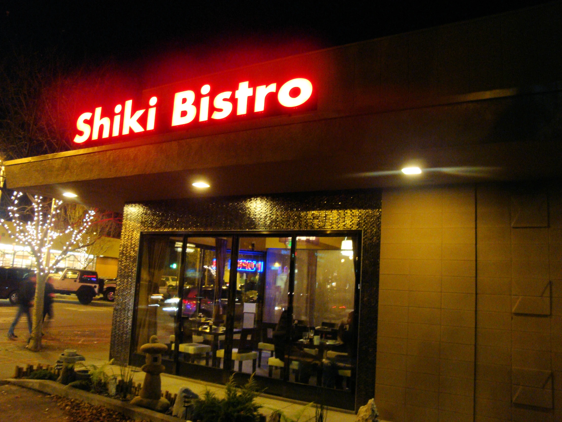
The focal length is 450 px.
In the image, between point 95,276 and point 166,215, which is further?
point 95,276

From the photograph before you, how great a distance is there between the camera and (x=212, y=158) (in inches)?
265

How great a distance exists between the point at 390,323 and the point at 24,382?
6137 millimetres

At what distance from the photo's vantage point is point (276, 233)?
8.24m

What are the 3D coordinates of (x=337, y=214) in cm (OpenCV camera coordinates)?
(96, 5, 764)

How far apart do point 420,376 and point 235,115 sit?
5220 millimetres

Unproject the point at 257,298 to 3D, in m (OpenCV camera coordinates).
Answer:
(-0.47, 1.72, 8.86)

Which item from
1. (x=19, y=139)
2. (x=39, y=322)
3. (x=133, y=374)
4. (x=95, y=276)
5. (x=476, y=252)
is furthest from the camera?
(x=95, y=276)

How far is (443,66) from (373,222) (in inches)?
103

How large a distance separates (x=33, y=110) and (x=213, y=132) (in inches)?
335

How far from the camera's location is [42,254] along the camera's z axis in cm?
1274

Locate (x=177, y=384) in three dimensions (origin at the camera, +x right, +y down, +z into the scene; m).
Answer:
(-1.88, 3.16, 8.23)

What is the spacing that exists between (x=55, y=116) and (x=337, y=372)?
10667 mm

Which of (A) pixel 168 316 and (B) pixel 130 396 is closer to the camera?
(B) pixel 130 396

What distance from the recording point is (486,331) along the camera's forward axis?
6.24 meters

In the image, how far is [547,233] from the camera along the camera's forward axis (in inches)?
242

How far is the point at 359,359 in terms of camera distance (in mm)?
6953

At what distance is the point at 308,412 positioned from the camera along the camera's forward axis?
6.90 metres

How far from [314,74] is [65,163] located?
4.98m

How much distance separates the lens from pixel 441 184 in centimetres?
684

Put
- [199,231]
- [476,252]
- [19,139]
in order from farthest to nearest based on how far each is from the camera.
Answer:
1. [19,139]
2. [199,231]
3. [476,252]

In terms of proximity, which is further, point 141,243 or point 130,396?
point 141,243

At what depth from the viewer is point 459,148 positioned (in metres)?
5.10
